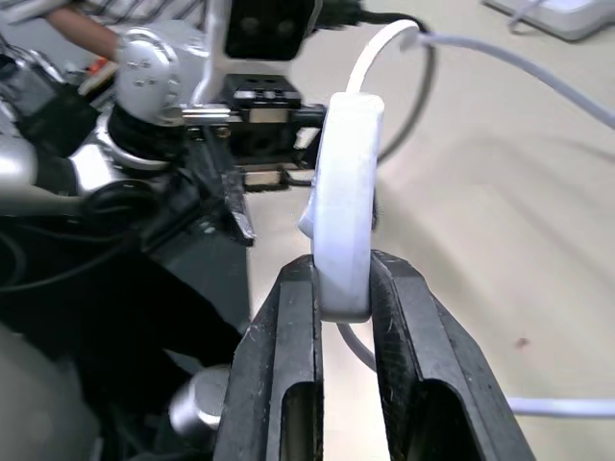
(1) If you stretched a string from the switch at (343, 211) straight to the spot at pixel (247, 365), how long would it be? Use a full sentence.
Solution: The straight-line distance between the switch at (343, 211) and the spot at pixel (247, 365) is 1.7 in.
(2) If you stretched a string from the spot at pixel (582, 50) straight to the spot at pixel (357, 145), how long would it be? Use a full sentence.
Solution: The straight-line distance between the spot at pixel (582, 50) and the spot at pixel (357, 145) is 12.8 in.
(3) If you stretched a string from the spot at pixel (241, 124) straight to the spot at pixel (365, 263), how long would it be? Use a full sentence.
Solution: The straight-line distance between the spot at pixel (241, 124) and the spot at pixel (365, 263) is 4.7 in.
(4) If you stretched a string from the spot at pixel (31, 208) straight to the spot at pixel (360, 237), how long would it be? Use a full sentence.
Solution: The straight-line distance between the spot at pixel (31, 208) and the spot at pixel (360, 237) is 12.5 in.
(5) What depth does the camera see the switch at (343, 211) at? Use a full sentence.
Solution: The scene depth at the switch at (343, 211) is 3.6 in.
(6) Check whether the spot at pixel (360, 237) lies at a greater depth than the spot at pixel (31, 208). Return a boolean.
Solution: False
(7) Which of the two, the spot at pixel (365, 263) or the spot at pixel (247, 365), is further from the camera? Use a full sentence.
Solution: In terms of distance to the camera, between the spot at pixel (365, 263) and the spot at pixel (247, 365) the larger belongs to the spot at pixel (365, 263).
(8) Find which of the spot at pixel (357, 145) and the spot at pixel (241, 124) lies farther from the camera. Use a full sentence.
Solution: Of the spot at pixel (357, 145) and the spot at pixel (241, 124), the more remote from the camera is the spot at pixel (241, 124).
